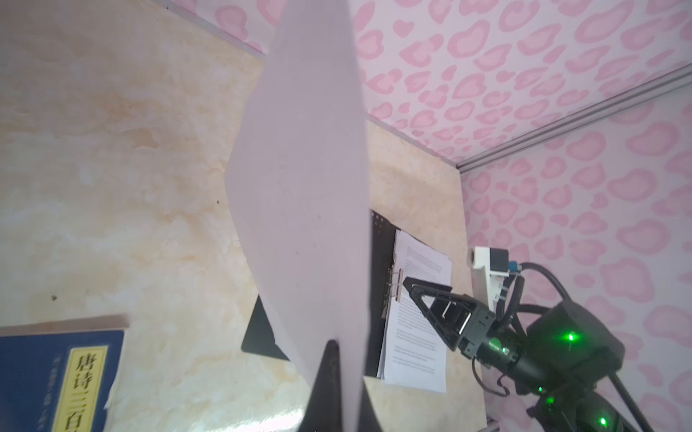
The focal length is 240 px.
Operator: which of point (465, 337) and point (540, 93) does the camera see from farther away
A) point (465, 337) B) point (540, 93)
Robot: B
Operator: What's the camera's distance to point (584, 225)?
A) 294 millimetres B) 604 millimetres
Robot: B
Operator: Depth estimate for point (493, 168), please.
A) 1597 millimetres B) 203 millimetres C) 803 millimetres D) 404 millimetres
Robot: C
Operator: If you measured straight from point (518, 37) to point (584, 225) with a ruler, what would you get?
A) 460 millimetres B) 329 millimetres C) 168 millimetres D) 235 millimetres
Robot: A
Operator: I'd like the distance from the camera to point (498, 152).
A) 1373 millimetres B) 772 millimetres
Robot: B
Operator: How much is the distance from point (498, 152) to point (493, 168)?
A) 26 millimetres B) 108 millimetres C) 53 millimetres D) 13 millimetres
Robot: C
Operator: need distance point (465, 337) to point (540, 93)
A) 2360 millimetres B) 1181 millimetres C) 591 millimetres
Robot: C
Operator: Tell me how far into the scene point (182, 301) sits, measured from the camera.
A) 168 millimetres B) 87 millimetres C) 325 millimetres
Robot: C
